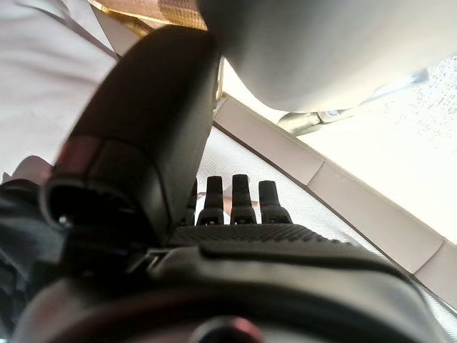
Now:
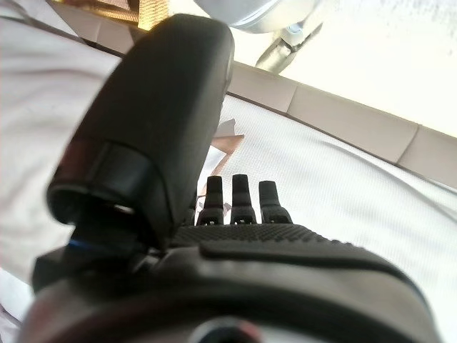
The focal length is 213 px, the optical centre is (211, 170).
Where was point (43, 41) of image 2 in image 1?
[74, 45]
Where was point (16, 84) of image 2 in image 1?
[29, 80]
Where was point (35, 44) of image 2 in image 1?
[65, 46]
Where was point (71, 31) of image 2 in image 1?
[108, 44]
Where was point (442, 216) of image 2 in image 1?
out of view
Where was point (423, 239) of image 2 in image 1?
out of view
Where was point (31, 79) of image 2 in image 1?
[47, 80]
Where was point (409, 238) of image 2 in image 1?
out of view
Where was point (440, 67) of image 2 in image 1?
out of view
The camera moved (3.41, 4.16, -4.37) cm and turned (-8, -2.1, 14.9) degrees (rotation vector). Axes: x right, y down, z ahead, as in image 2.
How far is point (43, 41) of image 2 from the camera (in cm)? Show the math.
In image 1: (74, 45)
Lens distortion: small
With the camera's turn undone = (74, 45) rotated by (8, 2.1, -14.9) degrees = (41, 48)
Disparity in y = 48 - 41 = 7 px, too small to triangulate
Estimated depth ≈ 46.7 cm
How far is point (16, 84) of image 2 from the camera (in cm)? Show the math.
In image 1: (29, 80)
Lens distortion: small
With the camera's turn undone = (29, 80) rotated by (8, 2.1, -14.9) degrees = (12, 98)
Disparity in y = 98 - 84 = 14 px
Pixels from centre = 98 - 170 = -72 px
Depth = (focal length · move down - pixels from centre · move ahead) / disparity = (213 · 4.16 - (-72) · (-4.37)) / 14 = (886.08 - 314.64) / 14 = 571.44 / 14 = 40.8 cm
